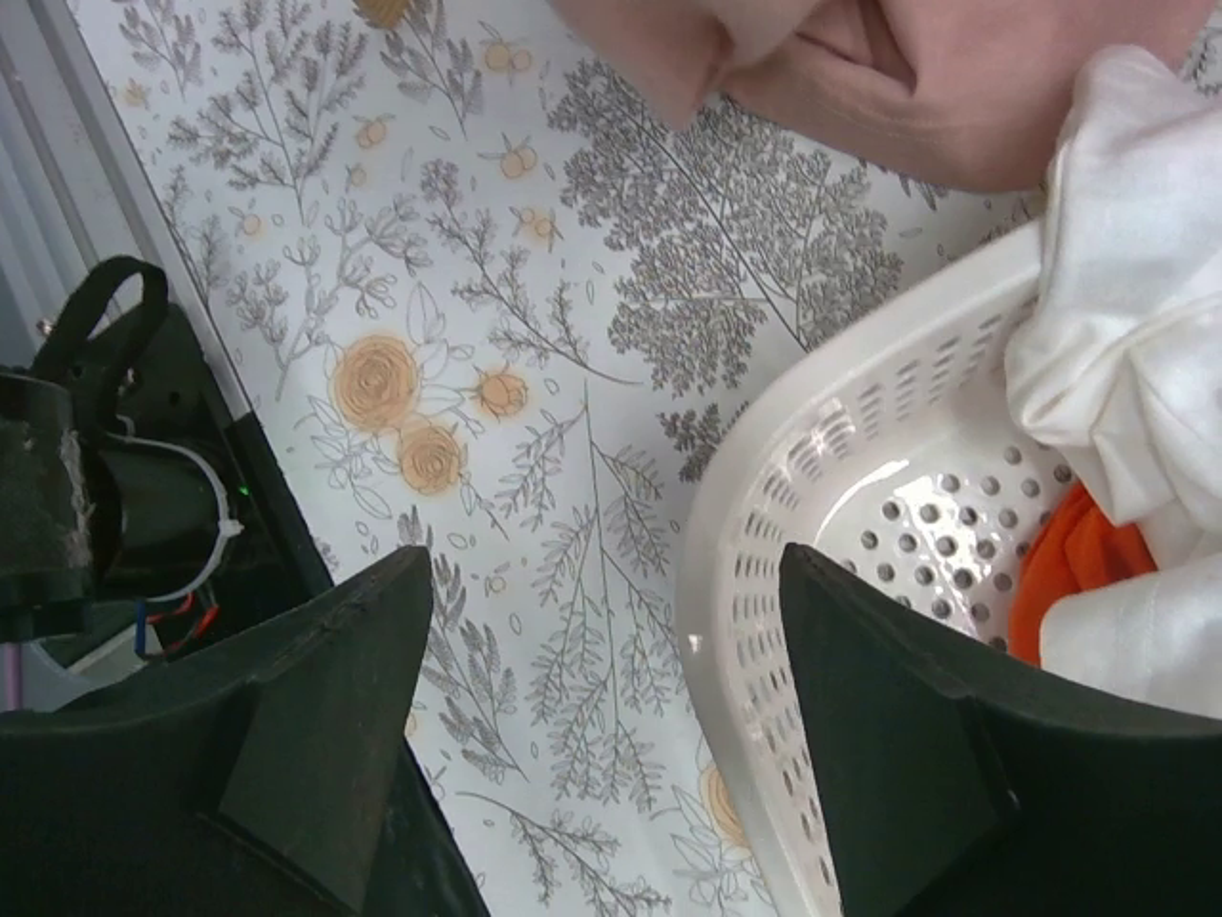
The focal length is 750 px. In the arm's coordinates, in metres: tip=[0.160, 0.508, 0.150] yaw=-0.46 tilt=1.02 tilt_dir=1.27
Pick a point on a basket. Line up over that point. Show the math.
Basket: pixel (884, 457)
Spot straight below the gripper: (695, 562)
Offset right in the picture ≈ 0.065 m
Offset up in the picture ≈ 0.035 m
Picture right, in the arm's axes = (cos(yaw), sin(yaw)) = (cos(-0.46), sin(-0.46)) = (0.896, -0.444)
Picture up, in the arm's axes = (-sin(yaw), cos(yaw)) = (0.444, 0.896)
Move = offset right * picture right + offset up * picture up = 0.065 * (0.896, -0.444) + 0.035 * (0.444, 0.896) = (0.074, 0.003) m
New position = tip + move = (0.160, 0.508) + (0.074, 0.003) = (0.234, 0.511) m
Distance to move = sqrt(0.074^2 + 0.003^2) = 0.074 m
Already lined up (within 0.02 m)? 0.074 >= 0.02, so no
